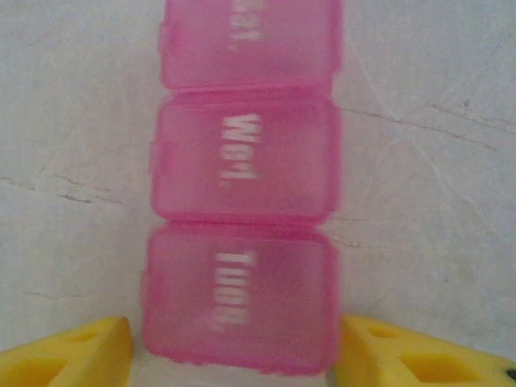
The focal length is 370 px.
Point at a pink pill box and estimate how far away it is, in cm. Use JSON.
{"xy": [245, 234], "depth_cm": 7.6}
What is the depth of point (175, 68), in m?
0.085
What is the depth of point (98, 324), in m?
0.085
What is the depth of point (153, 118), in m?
0.102
